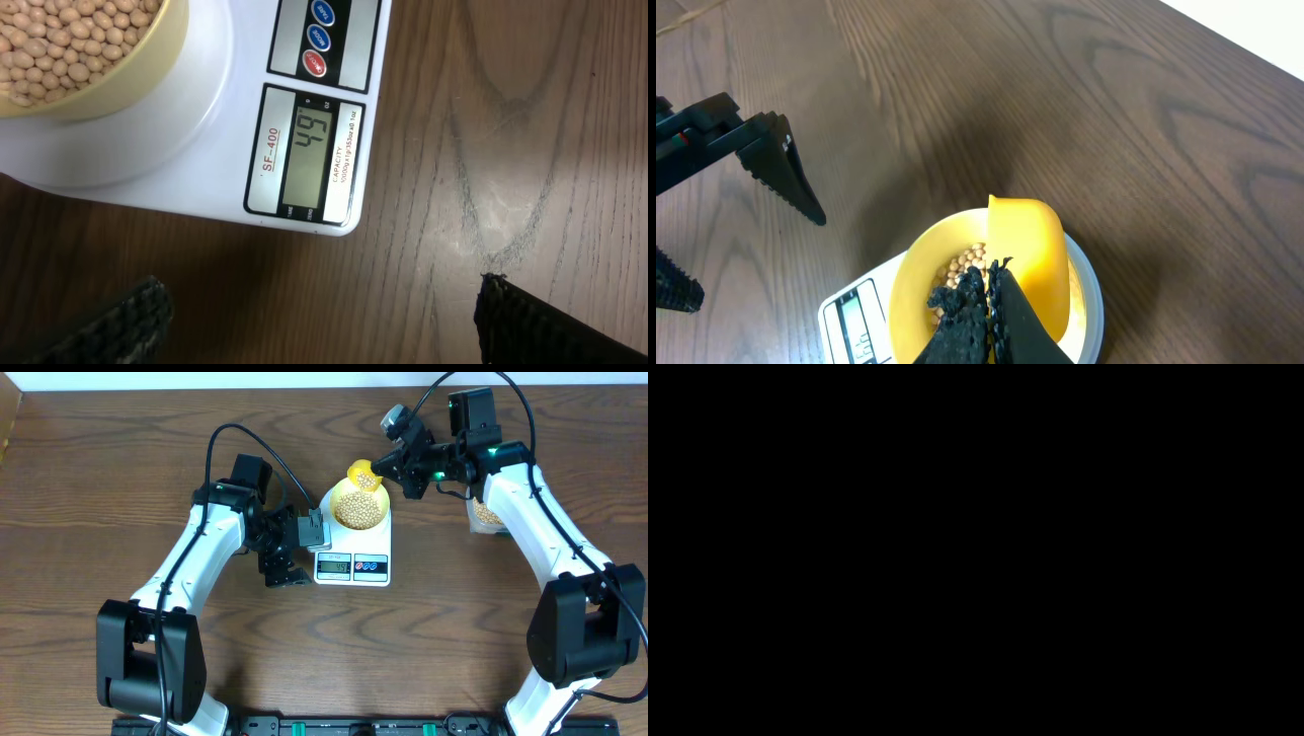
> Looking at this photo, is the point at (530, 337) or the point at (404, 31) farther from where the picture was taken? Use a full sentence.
As for the point at (530, 337) and the point at (404, 31), the farther away is the point at (404, 31).
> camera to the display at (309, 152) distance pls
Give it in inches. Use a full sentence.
The z-distance from the camera to the display at (309, 152) is 6.9 inches.
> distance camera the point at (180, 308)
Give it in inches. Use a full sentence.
Seen from the camera, the point at (180, 308) lies at a depth of 7.2 inches.
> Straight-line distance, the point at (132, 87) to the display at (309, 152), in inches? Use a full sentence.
As the crow flies, the point at (132, 87) to the display at (309, 152) is 3.3 inches.
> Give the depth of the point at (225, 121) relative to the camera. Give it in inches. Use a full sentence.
As far as I can tell, the point at (225, 121) is 6.5 inches from the camera.
